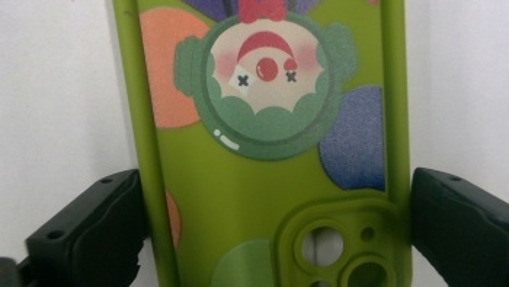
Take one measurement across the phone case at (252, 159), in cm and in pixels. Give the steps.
Real size ≈ 6.6 cm
Endpoints: (141, 164), (408, 154)
Size in pixels = √((408 - 141)² + (164 - 154)²) = 267 px
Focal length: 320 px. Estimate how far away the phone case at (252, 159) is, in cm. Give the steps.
Depth = focal length · real size / size in pixels = 320 · 6.6 / 267 = 7.9 cm
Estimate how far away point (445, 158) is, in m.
0.105
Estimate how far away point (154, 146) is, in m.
0.076
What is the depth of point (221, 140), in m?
0.075
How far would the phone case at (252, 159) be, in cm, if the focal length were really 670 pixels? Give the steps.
Depth = focal length · real size / size in pixels = 670 · 6.6 / 267 = 16.6 cm
